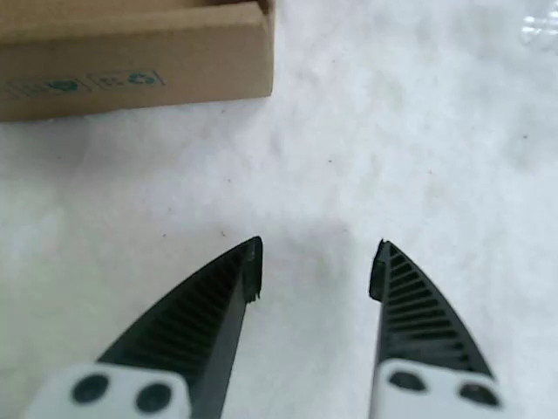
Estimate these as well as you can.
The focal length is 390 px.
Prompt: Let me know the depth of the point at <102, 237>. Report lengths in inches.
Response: 6.3

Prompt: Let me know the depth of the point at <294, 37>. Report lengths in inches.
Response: 6.5

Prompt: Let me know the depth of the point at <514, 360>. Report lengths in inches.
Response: 6.1

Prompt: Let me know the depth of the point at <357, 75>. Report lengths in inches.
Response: 6.5

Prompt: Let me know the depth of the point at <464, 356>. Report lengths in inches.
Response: 3.5

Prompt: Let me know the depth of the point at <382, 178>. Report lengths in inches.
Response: 6.4

